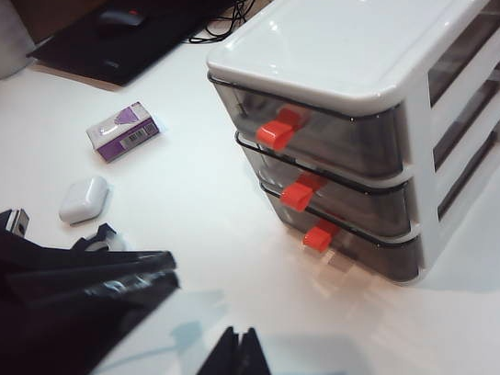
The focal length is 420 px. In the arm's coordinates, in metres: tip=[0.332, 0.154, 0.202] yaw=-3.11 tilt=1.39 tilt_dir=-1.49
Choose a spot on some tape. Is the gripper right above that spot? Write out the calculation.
Tape: at (99, 236)
Going straight down, the gripper lands: below the image
Error right in the image ≈ -0.211 m
Error up in the image ≈ 0.206 m
Image right, in the arm's axes = (cos(yaw), sin(yaw)) = (cos(-3.11), sin(-3.11)) = (-1.000, -0.032)
Image up, in the arm's axes = (-sin(yaw), cos(yaw)) = (0.032, -1.000)
Move = error right × image right + error up × image up = -0.211 × (-1.000, -0.032) + 0.206 × (0.032, -1.000) = (0.218, -0.199) m
Target = tip + move = (0.332, 0.154) + (0.218, -0.199) = (0.550, -0.045) m
Distance to move = √(0.218² + (-0.199)²) = 0.295 m
Lined up (within 0.02 m)? 0.295 ≥ 0.02, so no
